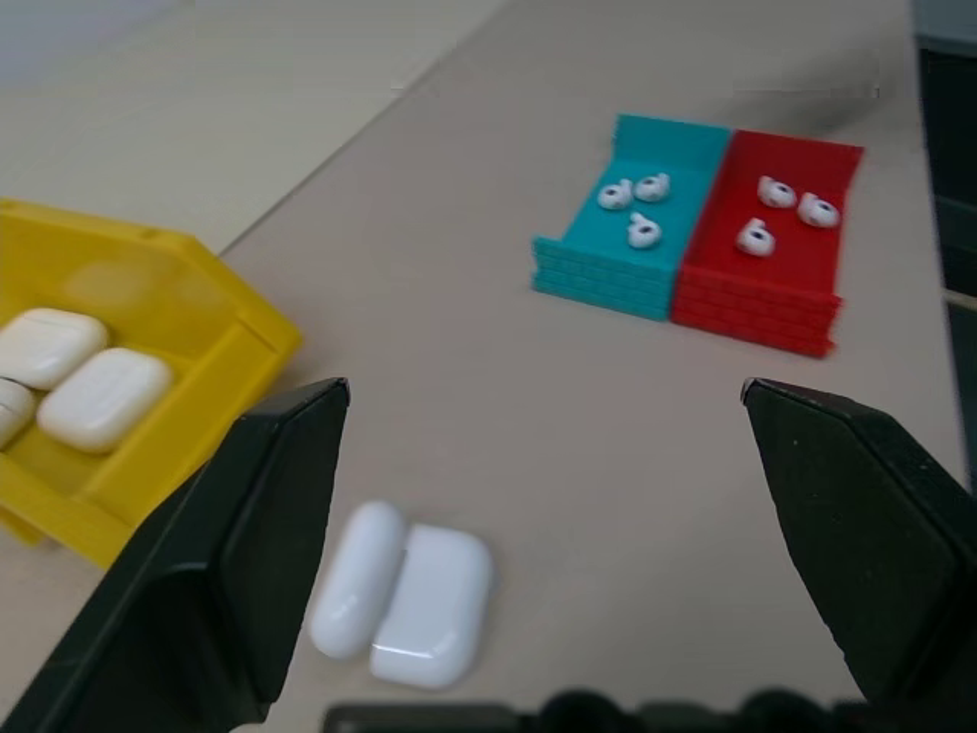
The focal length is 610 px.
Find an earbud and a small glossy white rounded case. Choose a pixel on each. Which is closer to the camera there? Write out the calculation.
Earbud: at (774, 194), depth ≈ 33.6 cm
Small glossy white rounded case: at (99, 403), depth ≈ 25.3 cm
Compare the depths: 25.3 < 33.6
Closer to the camera: small glossy white rounded case
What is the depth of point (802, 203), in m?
0.330
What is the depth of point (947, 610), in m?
0.060
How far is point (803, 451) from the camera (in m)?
0.084
